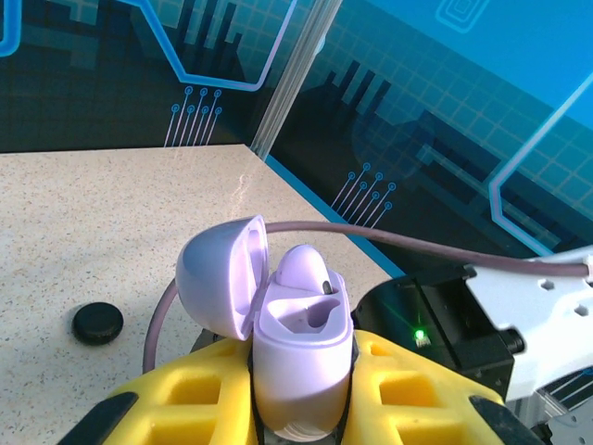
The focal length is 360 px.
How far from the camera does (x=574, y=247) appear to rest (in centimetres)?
61.0

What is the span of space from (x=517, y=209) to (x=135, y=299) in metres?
0.646

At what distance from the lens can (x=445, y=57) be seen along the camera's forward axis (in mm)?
672

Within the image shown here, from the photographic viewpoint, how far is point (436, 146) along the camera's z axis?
71.3cm

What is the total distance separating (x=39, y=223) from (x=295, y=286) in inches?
19.71

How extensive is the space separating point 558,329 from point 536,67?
59.1cm

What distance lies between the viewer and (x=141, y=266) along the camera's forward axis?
0.482 m

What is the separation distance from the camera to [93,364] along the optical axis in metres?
0.361

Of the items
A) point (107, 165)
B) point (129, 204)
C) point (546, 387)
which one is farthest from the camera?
point (546, 387)

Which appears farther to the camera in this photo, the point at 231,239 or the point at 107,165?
the point at 107,165

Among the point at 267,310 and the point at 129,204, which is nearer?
the point at 267,310

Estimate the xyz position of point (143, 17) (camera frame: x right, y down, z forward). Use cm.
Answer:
(-23.5, -31.4, 54.7)

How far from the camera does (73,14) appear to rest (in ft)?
1.578

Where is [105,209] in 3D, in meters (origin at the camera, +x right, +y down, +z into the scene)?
(-0.284, -0.019, 0.533)

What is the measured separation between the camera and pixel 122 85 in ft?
1.949

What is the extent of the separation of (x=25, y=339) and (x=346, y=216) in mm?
655

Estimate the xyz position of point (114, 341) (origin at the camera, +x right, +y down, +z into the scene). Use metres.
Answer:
(-0.197, 0.130, 0.388)

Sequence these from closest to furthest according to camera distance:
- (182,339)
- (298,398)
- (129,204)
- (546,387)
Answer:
(298,398) → (182,339) → (129,204) → (546,387)

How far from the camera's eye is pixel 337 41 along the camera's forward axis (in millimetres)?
790

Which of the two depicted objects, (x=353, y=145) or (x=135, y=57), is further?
(x=353, y=145)

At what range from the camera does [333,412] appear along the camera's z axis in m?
0.068

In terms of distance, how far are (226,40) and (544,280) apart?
2.211 feet

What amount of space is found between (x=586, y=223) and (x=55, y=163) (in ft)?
2.844
